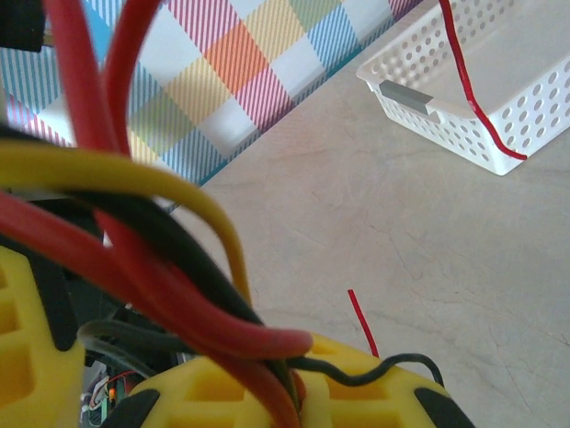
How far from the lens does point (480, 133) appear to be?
1.021ft

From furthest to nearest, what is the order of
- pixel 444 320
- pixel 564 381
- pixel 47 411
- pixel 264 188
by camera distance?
pixel 264 188 > pixel 444 320 > pixel 564 381 > pixel 47 411

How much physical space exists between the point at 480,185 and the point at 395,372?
32.8 cm

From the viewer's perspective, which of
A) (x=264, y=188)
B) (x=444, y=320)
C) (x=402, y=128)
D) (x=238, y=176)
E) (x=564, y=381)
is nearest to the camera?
(x=564, y=381)

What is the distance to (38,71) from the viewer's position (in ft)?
1.717

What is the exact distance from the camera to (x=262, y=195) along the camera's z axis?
1.755ft

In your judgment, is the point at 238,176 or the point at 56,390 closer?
the point at 56,390

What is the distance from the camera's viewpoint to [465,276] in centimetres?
29.9

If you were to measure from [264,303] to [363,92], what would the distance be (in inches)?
14.28

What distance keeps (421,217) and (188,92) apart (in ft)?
1.490

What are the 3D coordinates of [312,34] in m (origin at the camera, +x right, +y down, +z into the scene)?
(0.050, -0.331, 0.664)

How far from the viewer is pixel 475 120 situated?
0.293 meters

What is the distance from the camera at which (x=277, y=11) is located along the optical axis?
62.0cm

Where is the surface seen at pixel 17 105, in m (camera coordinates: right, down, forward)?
(-0.401, -0.163, 0.532)

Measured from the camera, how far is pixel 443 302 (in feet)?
0.969

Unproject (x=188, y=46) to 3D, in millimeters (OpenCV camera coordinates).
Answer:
(-158, -276, 590)

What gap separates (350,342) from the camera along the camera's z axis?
31.6 centimetres

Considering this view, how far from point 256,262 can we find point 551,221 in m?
0.301

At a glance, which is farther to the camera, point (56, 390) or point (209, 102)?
point (209, 102)

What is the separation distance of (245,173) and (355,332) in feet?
1.173

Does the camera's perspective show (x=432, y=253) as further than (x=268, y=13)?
No

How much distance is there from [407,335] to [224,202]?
36.7cm

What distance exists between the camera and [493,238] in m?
0.307
